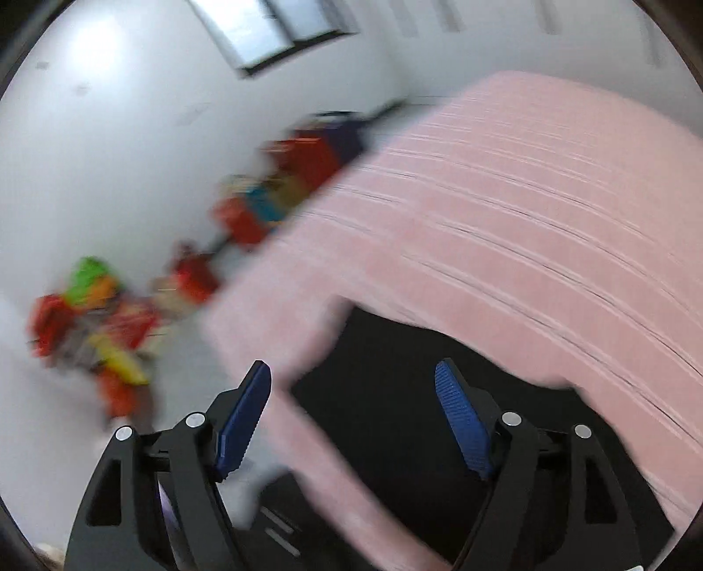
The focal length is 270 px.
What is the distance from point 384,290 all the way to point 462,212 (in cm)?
18.0

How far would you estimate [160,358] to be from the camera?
1515 millimetres

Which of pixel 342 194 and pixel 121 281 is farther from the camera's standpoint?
pixel 121 281

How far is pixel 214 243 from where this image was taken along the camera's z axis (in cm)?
195.1

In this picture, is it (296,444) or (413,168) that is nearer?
(296,444)

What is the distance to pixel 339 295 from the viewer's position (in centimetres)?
39.5

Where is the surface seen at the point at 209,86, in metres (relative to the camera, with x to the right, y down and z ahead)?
(-1.032, -1.481, 1.317)

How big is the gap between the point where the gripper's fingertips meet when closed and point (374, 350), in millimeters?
202

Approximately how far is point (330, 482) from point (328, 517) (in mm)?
50

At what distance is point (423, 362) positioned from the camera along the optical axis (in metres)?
0.29

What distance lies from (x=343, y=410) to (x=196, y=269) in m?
1.52

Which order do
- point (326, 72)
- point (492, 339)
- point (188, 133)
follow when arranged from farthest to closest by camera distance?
point (326, 72) → point (188, 133) → point (492, 339)

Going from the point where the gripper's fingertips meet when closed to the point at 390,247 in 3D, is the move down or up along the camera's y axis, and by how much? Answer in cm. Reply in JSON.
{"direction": "up", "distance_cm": 10.4}

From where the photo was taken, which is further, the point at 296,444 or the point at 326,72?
the point at 326,72

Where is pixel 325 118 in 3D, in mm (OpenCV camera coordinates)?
(-196, -1218, 1620)

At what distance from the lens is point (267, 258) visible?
52.2 centimetres

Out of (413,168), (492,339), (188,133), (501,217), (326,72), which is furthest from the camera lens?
(326,72)

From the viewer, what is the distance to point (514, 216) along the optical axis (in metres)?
0.34

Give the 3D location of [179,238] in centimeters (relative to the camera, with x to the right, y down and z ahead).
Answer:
(-133.3, -40.9, 174.3)

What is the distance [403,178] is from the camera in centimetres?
50.0

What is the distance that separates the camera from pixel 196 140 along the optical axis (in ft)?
4.83

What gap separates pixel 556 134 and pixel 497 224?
36.8 cm

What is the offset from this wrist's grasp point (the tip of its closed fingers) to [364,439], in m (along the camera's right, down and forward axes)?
(0.012, 0.127, 0.139)

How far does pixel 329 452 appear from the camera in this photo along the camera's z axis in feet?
0.90

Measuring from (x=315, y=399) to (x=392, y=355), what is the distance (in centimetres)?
11.0

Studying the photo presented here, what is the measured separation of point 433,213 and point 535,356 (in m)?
0.27

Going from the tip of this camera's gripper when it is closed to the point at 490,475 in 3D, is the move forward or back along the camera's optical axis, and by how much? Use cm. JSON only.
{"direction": "back", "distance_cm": 7.1}
